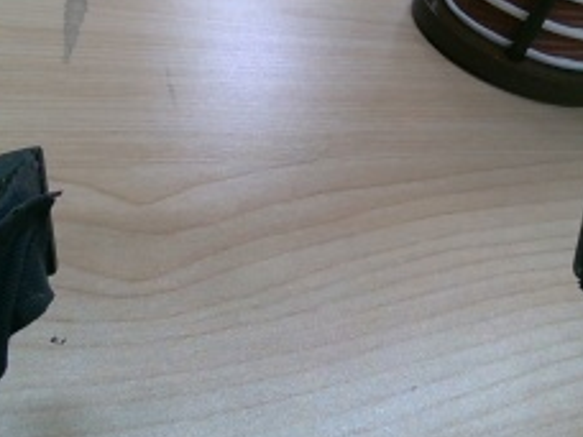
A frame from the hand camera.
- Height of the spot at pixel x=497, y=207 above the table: 0.000 m
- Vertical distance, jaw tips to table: 0.043 m
